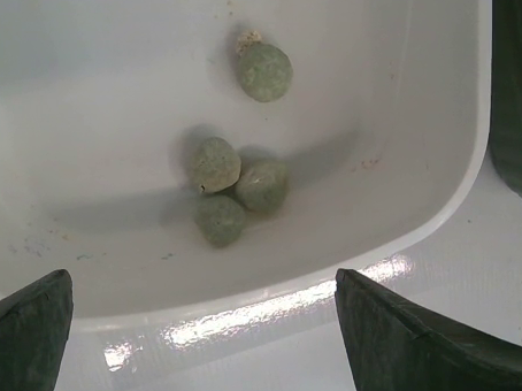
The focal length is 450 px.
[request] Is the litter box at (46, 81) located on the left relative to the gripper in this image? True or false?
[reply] True
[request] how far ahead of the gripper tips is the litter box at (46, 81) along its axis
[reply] 14.2 centimeters
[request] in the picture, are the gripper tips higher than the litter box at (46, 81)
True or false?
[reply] False
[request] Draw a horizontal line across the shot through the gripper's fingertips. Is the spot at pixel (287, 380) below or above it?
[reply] Below
